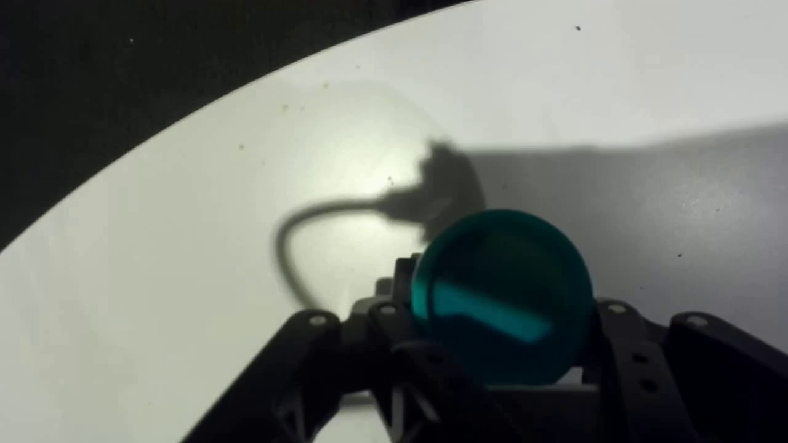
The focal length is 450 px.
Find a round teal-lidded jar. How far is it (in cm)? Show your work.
Pixel: (502, 294)
Edges: (442, 234), (576, 360)
Size in the image = sqrt((576 - 442)^2 + (360 - 234)^2) = 184 px
Real size: about 5.0 cm
Distance from the camera = focal length * real size / size in the image = 450 * 5.0 / 184 = 12.2 cm
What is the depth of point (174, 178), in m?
0.195
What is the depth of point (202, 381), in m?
0.199
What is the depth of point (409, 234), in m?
0.184
